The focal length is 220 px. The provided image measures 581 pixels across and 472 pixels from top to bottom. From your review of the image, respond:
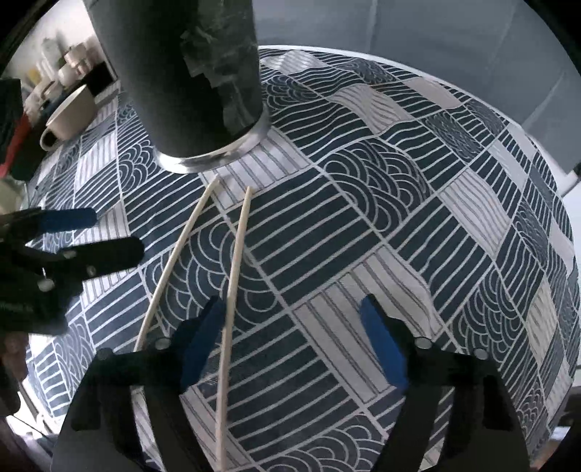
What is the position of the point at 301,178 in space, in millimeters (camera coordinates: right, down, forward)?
(8, -44, 155)

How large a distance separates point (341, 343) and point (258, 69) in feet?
0.628

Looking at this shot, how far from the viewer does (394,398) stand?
9.6 cm

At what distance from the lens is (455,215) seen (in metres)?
0.142

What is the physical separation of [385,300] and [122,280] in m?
0.179

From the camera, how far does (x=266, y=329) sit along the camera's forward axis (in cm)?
11.7

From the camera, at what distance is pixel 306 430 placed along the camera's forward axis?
92 millimetres

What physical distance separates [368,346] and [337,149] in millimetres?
144

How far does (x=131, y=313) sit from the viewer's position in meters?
0.119

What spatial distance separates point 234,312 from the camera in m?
0.121

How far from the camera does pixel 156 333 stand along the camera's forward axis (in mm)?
115

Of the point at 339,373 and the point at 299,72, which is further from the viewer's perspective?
the point at 299,72

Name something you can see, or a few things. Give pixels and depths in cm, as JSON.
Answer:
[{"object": "desk", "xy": [454, 217], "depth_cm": 14.1}, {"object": "tall dark cup", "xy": [182, 73], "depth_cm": 9.0}]

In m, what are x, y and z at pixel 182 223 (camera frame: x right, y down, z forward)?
(-0.075, -0.013, 0.144)

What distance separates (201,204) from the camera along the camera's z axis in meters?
0.146

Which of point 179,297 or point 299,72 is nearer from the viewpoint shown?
point 179,297

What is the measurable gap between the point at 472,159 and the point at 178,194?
28.7 cm

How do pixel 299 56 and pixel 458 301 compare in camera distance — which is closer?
pixel 458 301
